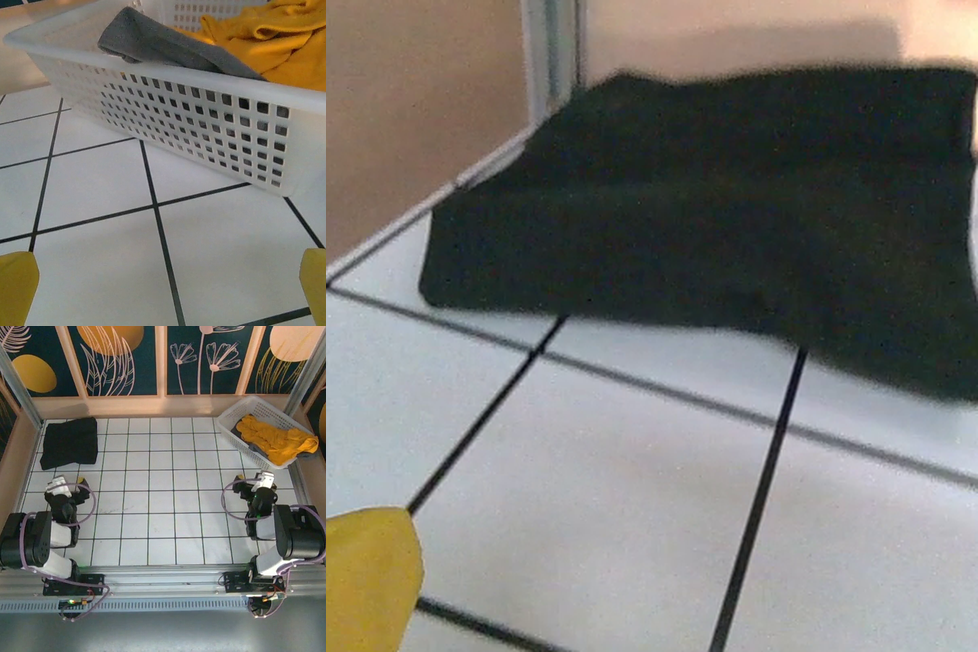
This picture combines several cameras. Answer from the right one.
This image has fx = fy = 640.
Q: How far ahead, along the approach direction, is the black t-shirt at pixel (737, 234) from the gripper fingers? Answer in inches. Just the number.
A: 7.0
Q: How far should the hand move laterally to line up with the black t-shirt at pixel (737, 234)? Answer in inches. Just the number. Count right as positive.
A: 0.1
